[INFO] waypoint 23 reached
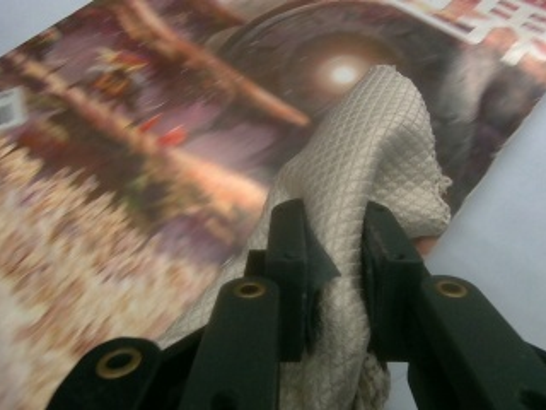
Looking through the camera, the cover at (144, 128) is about 14 cm away.
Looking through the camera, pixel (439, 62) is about 15 cm away.
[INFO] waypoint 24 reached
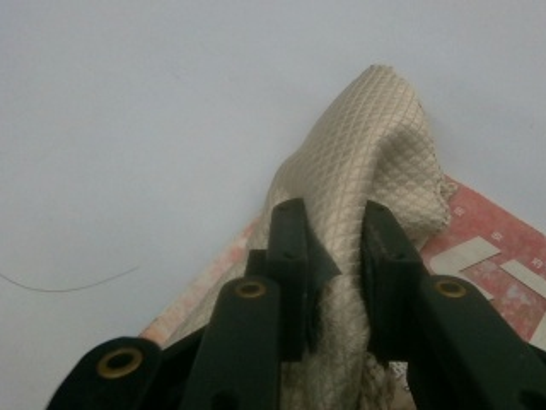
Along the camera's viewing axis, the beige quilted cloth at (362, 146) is 9 cm out.
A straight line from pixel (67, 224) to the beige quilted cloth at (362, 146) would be 11 cm long.
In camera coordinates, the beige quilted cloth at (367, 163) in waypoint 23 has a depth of 9 cm.
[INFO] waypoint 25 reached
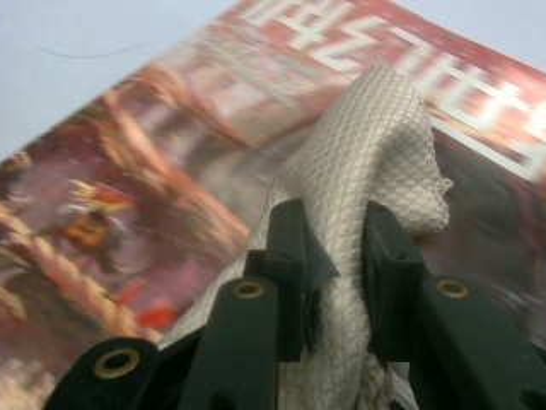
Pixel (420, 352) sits 7 cm from the camera.
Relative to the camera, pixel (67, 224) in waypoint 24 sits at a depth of 14 cm.
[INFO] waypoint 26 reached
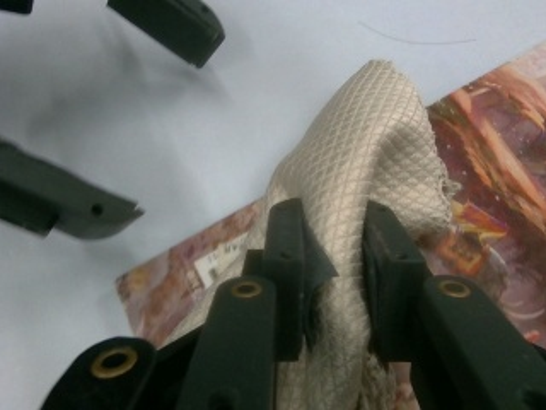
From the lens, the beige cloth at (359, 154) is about 9 cm away.
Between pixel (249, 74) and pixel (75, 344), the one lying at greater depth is pixel (249, 74).
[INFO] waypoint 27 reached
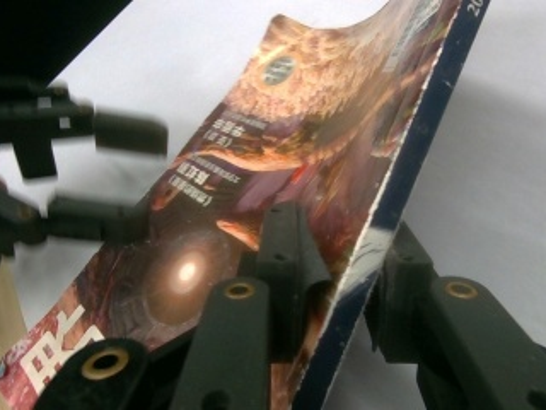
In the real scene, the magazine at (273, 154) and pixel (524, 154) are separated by 11 cm, point to point.
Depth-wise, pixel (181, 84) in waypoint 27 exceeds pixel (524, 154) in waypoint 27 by 15 cm.
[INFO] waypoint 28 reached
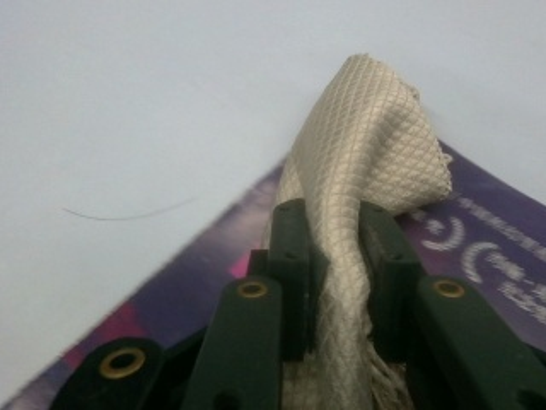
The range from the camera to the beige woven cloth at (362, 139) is 9 cm.
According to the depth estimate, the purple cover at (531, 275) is 10 cm from the camera.
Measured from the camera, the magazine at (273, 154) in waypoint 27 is 19 cm away.
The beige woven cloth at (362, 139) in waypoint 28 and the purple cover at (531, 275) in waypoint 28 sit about 7 cm from each other.
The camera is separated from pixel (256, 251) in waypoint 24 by 8 cm.
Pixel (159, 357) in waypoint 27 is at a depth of 6 cm.
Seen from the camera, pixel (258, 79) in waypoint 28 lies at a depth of 17 cm.
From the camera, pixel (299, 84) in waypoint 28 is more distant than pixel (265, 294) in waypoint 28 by 10 cm.
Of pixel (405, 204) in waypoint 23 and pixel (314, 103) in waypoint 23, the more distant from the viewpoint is pixel (314, 103) in waypoint 23.
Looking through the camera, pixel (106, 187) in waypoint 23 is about 13 cm away.
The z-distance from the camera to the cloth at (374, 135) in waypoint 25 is 9 cm.
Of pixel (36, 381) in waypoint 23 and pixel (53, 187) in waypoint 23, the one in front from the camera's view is pixel (36, 381) in waypoint 23.
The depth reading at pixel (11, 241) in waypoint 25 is 13 cm.
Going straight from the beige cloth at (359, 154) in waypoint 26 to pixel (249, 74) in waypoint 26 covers 9 cm.
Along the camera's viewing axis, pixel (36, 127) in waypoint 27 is 20 cm out.
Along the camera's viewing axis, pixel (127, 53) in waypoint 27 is 37 cm out.
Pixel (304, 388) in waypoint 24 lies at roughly 8 cm from the camera.
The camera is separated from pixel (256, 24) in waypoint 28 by 18 cm.
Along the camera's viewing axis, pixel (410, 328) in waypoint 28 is 7 cm out.
